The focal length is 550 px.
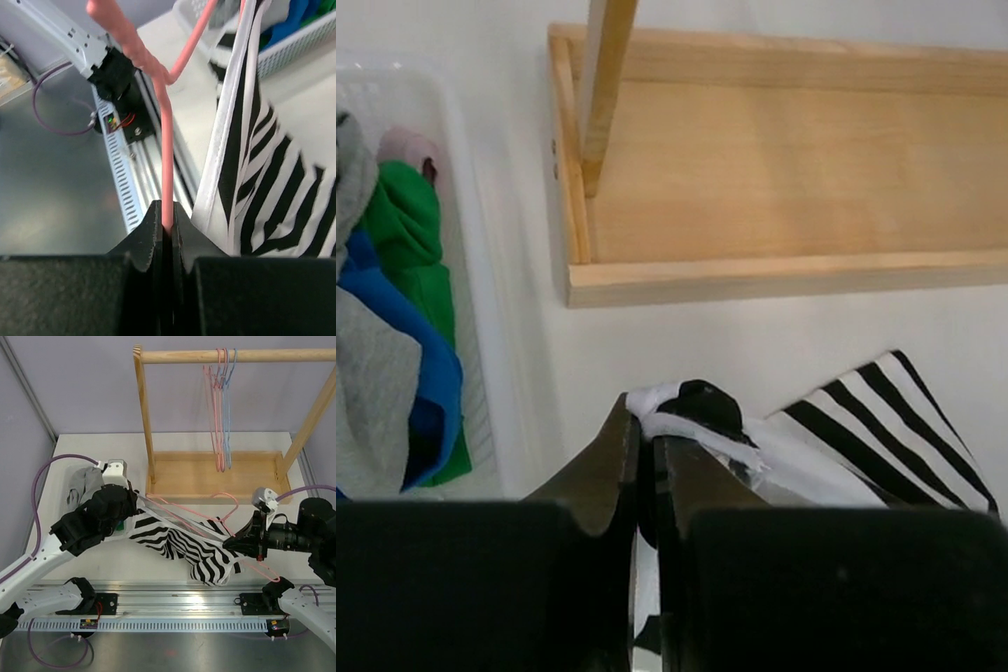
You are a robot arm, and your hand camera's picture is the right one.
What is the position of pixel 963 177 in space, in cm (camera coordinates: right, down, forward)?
(30.0, -16.3, 56.5)

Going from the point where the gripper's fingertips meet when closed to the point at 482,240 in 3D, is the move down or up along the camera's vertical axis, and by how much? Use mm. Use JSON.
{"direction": "up", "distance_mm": 78}

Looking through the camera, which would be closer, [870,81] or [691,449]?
[691,449]

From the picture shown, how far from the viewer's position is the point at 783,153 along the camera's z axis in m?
0.522

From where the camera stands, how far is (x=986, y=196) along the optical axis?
56.4 cm

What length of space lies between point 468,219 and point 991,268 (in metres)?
0.438

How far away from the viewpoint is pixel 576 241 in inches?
15.53

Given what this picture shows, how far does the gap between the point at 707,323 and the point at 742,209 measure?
0.114 metres

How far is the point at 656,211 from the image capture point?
47.2 cm

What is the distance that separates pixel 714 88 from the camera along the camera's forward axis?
1.725ft

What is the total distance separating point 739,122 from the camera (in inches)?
20.51

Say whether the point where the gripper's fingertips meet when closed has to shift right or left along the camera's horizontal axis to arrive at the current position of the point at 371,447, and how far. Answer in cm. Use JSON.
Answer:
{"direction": "left", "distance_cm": 14.0}

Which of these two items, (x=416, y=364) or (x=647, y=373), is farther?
(x=647, y=373)

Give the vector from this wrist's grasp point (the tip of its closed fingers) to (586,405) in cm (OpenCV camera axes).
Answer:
(-6.0, 3.2, 26.4)

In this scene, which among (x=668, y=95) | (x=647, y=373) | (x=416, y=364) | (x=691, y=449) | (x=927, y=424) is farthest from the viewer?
(x=668, y=95)

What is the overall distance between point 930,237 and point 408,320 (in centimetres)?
46.8

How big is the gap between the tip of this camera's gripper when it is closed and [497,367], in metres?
0.181

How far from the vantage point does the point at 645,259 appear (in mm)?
455

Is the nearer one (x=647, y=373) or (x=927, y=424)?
(x=647, y=373)

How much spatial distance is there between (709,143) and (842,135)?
14.2 cm

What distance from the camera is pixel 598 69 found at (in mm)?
314

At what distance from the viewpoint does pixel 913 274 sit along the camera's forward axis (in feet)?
1.567

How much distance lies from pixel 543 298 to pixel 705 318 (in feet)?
0.434

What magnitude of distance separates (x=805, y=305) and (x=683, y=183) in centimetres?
15.2

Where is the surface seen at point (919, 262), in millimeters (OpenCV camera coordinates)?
(207, -62, 461)

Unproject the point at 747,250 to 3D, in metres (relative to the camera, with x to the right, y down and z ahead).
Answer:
(0.065, -0.075, 0.481)

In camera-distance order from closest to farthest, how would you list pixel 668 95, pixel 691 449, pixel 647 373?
pixel 691 449 → pixel 647 373 → pixel 668 95
